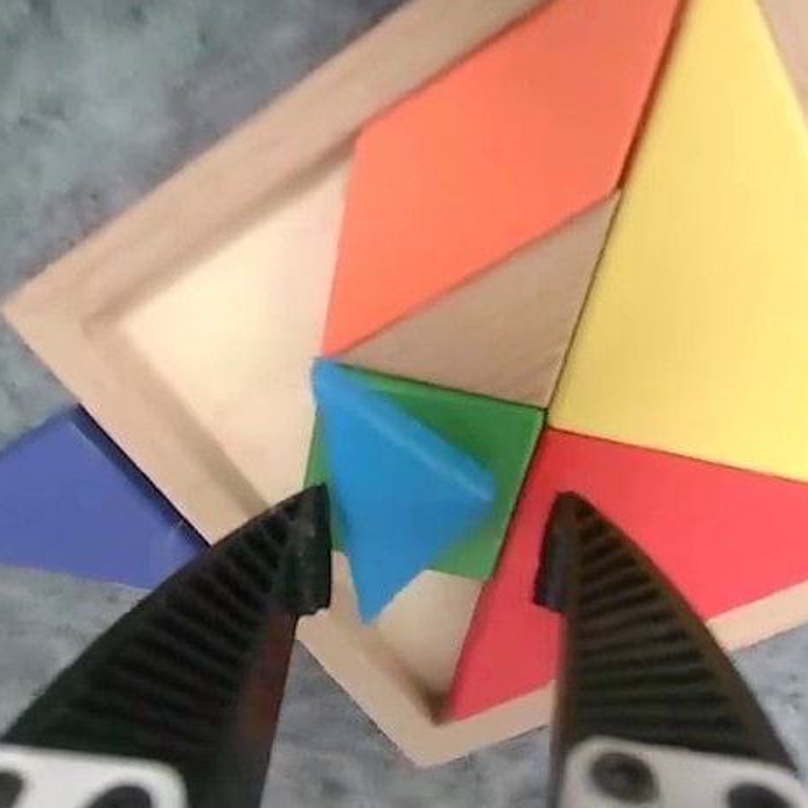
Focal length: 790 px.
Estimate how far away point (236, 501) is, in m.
0.148
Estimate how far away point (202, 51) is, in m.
0.111
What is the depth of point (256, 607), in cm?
9.8
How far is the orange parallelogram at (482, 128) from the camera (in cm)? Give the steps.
True size ≈ 2.6 cm
Edge pixels: (445, 74), (552, 229)
Size in pixels = √((552 − 445)² + (229 − 74)²) = 188 px
Depth = focal length × true size ÷ size in pixels = 790 × 2.6 ÷ 188 = 10.9 cm
